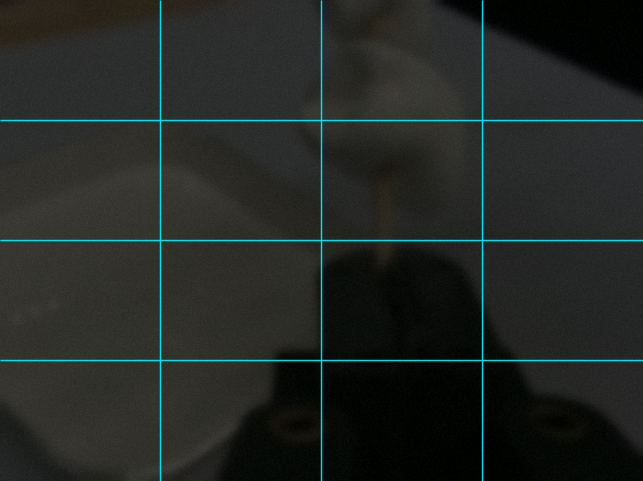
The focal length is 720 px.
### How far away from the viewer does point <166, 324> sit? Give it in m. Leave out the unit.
0.252

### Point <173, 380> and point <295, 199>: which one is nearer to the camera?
point <173, 380>

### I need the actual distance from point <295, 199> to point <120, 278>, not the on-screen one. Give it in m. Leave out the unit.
0.078

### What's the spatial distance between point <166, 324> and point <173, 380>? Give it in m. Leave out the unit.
0.026

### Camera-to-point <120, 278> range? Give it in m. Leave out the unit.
0.266

